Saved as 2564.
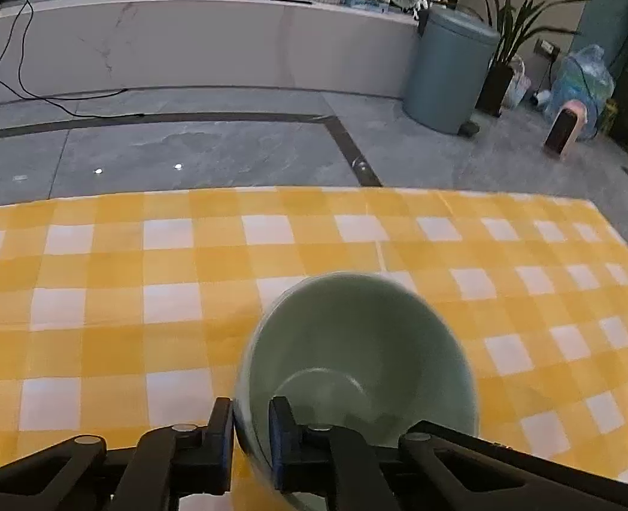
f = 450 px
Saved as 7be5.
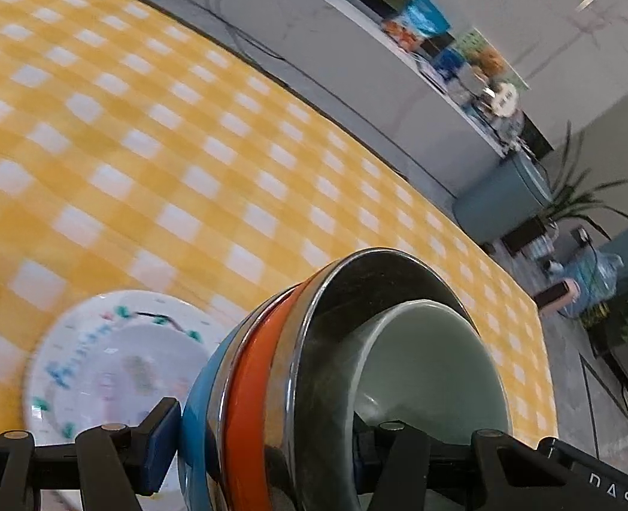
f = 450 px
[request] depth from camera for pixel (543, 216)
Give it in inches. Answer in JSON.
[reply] {"estimate_in": 81.1}
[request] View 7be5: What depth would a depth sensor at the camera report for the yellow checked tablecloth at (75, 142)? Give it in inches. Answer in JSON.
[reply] {"estimate_in": 12.6}
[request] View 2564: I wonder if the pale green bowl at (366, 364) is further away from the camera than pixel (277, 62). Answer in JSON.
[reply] {"estimate": false}
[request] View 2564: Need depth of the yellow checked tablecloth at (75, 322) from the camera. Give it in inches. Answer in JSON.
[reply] {"estimate_in": 8.1}
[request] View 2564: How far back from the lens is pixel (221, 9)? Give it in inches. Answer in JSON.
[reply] {"estimate_in": 47.3}
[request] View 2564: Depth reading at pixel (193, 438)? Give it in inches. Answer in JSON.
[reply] {"estimate_in": 3.7}
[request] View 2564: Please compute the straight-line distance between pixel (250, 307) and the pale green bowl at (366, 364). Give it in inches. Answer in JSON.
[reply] {"estimate_in": 3.2}
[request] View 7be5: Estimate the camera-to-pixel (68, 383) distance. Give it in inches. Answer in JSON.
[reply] {"estimate_in": 8.0}
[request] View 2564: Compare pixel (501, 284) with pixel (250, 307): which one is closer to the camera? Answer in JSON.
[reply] {"estimate": "pixel (250, 307)"}
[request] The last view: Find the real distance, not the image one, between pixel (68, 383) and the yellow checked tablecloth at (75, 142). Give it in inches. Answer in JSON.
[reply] {"estimate_in": 8.2}
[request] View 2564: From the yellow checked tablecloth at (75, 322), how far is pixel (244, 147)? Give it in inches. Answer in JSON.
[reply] {"estimate_in": 38.3}
